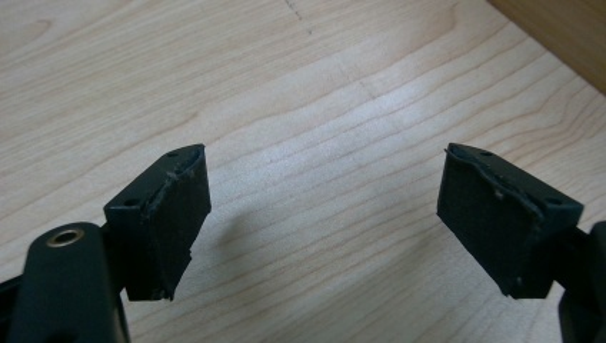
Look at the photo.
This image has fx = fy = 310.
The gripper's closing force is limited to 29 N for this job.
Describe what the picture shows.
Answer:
Two black gripper fingers are held open over an otherwise empty, light wood-grain surface.
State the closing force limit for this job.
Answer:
29 N
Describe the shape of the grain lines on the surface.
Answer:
Long, gently curving lines
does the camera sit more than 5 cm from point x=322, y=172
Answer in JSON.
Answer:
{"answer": true}
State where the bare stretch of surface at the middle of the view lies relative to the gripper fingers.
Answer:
Between the two fingers
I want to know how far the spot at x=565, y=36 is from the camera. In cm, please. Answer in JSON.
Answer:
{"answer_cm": 12.7}
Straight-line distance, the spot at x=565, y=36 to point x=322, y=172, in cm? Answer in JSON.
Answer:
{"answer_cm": 11.7}
